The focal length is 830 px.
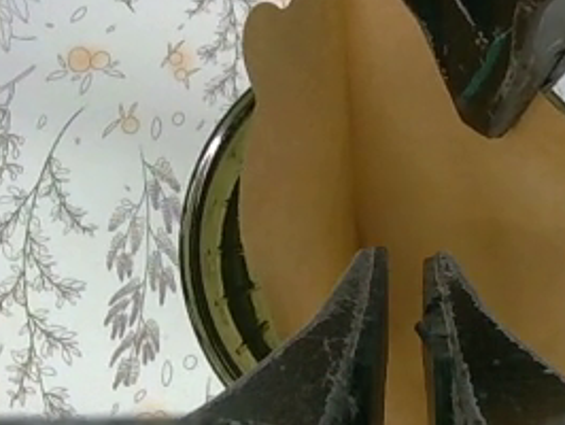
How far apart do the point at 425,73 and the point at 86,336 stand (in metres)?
0.27

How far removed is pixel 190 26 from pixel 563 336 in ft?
0.98

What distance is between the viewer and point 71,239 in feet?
1.34

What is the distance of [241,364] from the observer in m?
0.21

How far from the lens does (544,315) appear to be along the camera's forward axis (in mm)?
181

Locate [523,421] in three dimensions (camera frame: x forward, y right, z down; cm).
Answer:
(7.5, 2.2, 1.9)

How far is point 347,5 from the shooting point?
0.571ft

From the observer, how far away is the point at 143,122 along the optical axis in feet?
1.38

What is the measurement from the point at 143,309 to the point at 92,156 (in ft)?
0.26

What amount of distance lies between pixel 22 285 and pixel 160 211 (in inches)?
2.75

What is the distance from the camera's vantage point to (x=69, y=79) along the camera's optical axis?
425mm

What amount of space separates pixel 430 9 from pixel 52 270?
0.953 feet

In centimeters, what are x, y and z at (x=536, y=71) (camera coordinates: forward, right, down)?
(14.2, 4.5, -2.5)

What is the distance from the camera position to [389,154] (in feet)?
0.63

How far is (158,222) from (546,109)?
0.27 meters

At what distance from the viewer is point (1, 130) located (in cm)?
42.1

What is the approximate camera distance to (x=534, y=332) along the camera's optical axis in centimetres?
18.2

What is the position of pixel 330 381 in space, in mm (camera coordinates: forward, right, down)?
(90, 5, 18)
